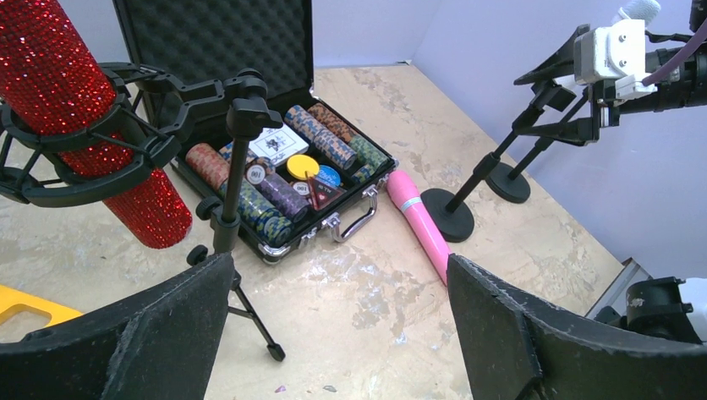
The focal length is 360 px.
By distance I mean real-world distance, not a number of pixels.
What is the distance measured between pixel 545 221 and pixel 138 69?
74.8 cm

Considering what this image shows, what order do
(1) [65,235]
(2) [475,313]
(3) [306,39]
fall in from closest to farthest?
1. (2) [475,313]
2. (1) [65,235]
3. (3) [306,39]

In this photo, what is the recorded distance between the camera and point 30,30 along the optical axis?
0.136 meters

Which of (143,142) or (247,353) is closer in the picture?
(143,142)

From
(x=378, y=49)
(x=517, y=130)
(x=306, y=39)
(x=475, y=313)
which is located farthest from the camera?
(x=378, y=49)

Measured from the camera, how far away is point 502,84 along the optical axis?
2.832ft

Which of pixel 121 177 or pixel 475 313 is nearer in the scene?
pixel 475 313

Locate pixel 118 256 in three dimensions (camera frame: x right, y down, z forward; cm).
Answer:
(-25.9, 6.2, 40.1)

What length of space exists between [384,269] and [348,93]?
433 millimetres

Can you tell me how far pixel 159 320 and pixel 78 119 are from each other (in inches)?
4.75

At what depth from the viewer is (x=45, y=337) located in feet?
0.230

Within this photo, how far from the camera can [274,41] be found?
0.577 m

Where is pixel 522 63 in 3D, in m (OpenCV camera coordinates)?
(0.383, -0.311, 0.815)

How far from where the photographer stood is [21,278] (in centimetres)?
35.6

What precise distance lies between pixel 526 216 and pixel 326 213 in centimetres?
44.9

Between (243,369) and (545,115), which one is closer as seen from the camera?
(243,369)

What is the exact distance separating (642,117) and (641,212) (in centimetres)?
18.9

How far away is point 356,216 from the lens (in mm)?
564

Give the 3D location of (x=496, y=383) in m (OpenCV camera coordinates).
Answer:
(0.039, 0.050, 0.097)

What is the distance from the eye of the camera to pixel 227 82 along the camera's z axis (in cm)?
19.8

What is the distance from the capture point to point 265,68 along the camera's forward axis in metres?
0.583

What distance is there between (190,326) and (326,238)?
40.9cm

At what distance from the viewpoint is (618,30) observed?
284 mm
